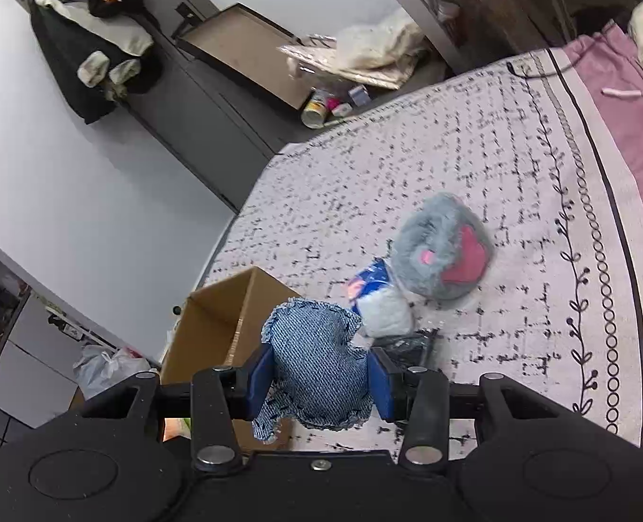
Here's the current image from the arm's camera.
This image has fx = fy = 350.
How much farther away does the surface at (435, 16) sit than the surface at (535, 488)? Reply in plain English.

Subtracting the depth of the surface at (535, 488) from that of the surface at (435, 16) gives 19.7 inches.

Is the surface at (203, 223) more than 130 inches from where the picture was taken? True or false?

False

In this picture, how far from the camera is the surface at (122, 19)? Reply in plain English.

From the lens, the surface at (122, 19) is about 36.5 inches away.

